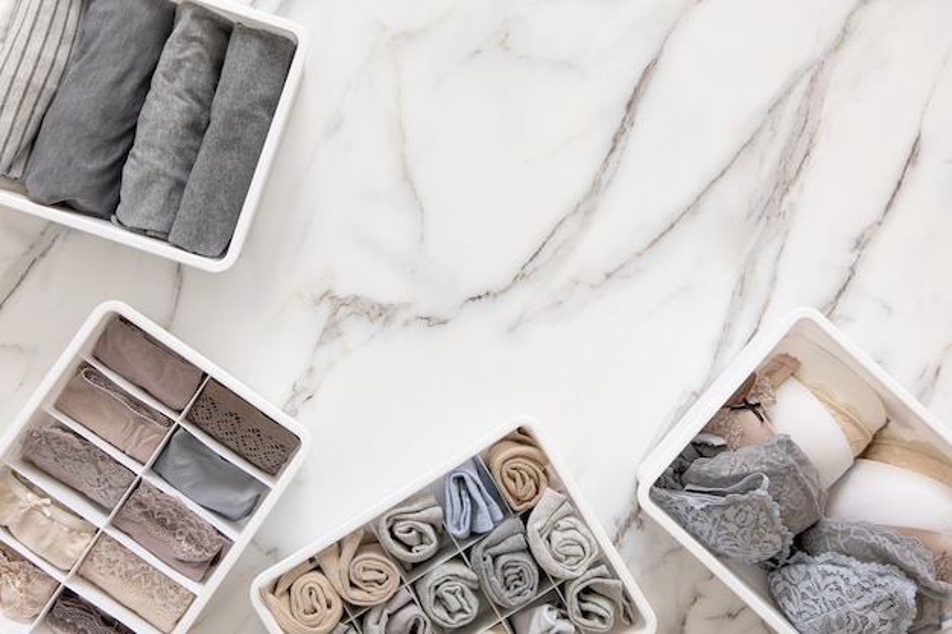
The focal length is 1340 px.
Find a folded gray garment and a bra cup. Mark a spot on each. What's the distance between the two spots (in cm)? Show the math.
Folded gray garment: pixel (233, 140), depth ≈ 124.9 cm
Bra cup: pixel (811, 429), depth ≈ 131.9 cm
Gap in the image plane ≈ 62.1 cm
Depth gap = 131.9 - 124.9 = 7.0 cm
Total distance = √(gap in the image plane² + depth gap²) = √(62.1² + 7.0²) = 62.5 cm
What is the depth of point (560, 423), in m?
1.375
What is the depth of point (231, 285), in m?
1.355
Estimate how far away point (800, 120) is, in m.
1.378
